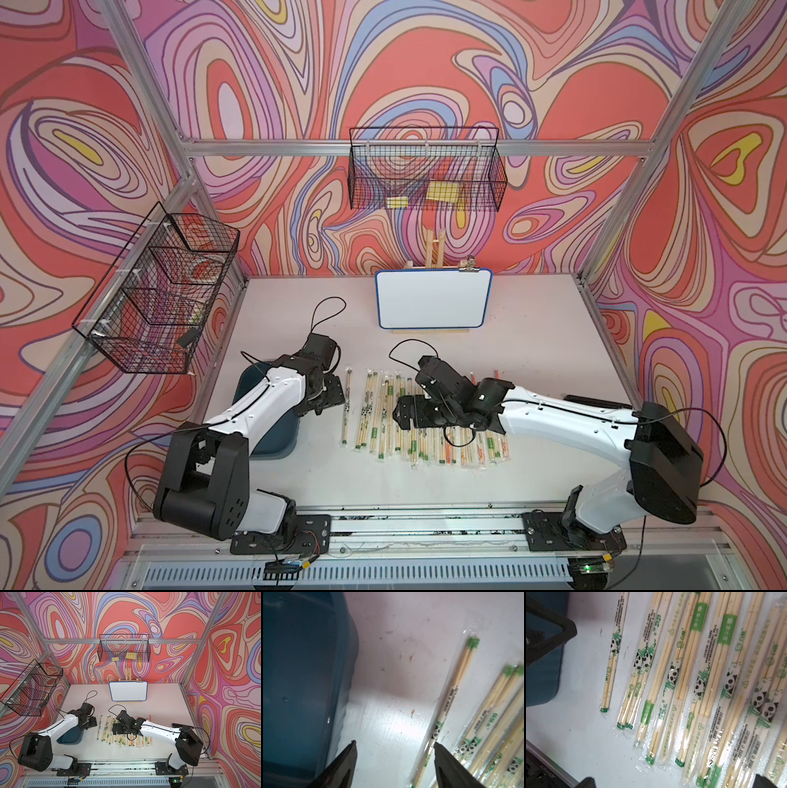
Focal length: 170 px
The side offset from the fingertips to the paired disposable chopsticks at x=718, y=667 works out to 4.0 cm right.
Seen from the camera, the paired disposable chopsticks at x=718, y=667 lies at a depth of 18.0 cm.
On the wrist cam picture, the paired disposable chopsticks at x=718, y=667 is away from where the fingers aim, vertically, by 2.5 cm up.
